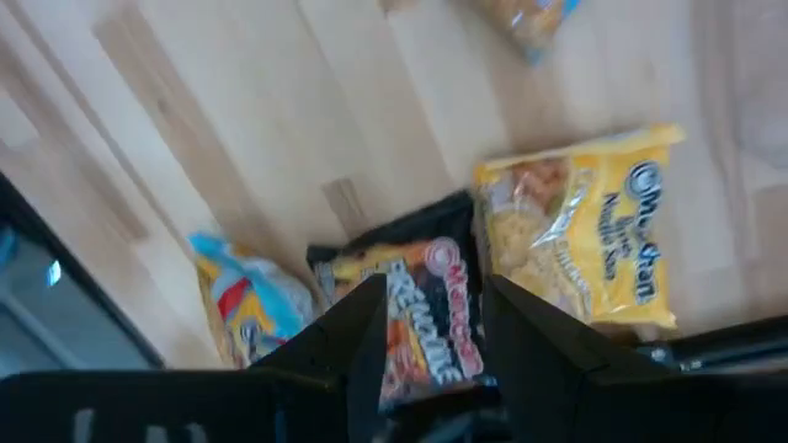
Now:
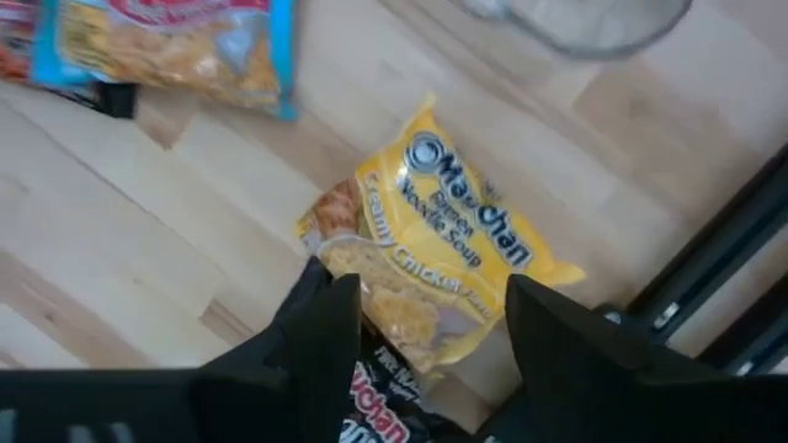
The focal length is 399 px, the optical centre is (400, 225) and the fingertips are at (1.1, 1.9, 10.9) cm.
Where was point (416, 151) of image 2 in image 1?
[638, 177]
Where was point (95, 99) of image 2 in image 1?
out of view
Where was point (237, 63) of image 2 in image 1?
out of view
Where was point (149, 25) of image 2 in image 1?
out of view
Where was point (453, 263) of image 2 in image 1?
[594, 270]
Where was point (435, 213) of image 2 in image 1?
[609, 229]
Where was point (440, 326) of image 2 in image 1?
[553, 306]
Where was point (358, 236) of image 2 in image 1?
[543, 216]
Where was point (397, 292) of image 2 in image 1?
[540, 271]
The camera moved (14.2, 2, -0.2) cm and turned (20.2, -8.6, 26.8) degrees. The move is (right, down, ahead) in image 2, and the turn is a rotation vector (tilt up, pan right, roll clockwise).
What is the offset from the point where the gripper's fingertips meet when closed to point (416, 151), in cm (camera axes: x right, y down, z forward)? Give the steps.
Same point in image 1: (638, 177)
Lens distortion: small
Corrected for the turn = (638, 177) rotated by (-20.2, 8.6, -26.8) degrees = (697, 191)
Disparity in x = 697 - 416 = 281 px
Pixels from centre = 697 - 400 = 297 px
Depth = (focal length * move right - pixels from centre * move ahead) / disparity = (399 * 14.2 - 297 * (-0.2)) / 281 = (5665.8 - (-59.4)) / 281 = 5725.2 / 281 = 20.4 cm
Right of the camera = (x - centre x) * depth / focal length = (416 - 400) * 20.4 / 399 = 0.8 cm
Down from the camera = (y - centre y) * depth / focal length = (151 - 225) * 20.4 / 399 = -3.8 cm
From the fingertips = (right, down, depth) - fingertips = (0.8, -3.8, 20.4) - (1.1, 1.9, 10.9) = (-0.3, -5.7, 9.5) cm
Is that point where the fingertips would close? no
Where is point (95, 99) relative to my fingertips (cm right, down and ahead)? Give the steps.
Same point in image 1: out of view, so can't triangulate
Estimated depth ~ 24.3 cm
Right of the camera ~ -18.9 cm
Down from the camera ~ -7.9 cm
From the fingertips = (right, down, depth) - fingertips = (-18.9, -7.9, 24.3) - (1.1, 1.9, 10.9) = (-20.0, -9.8, 13.4) cm
Is that point where the fingertips would close? no
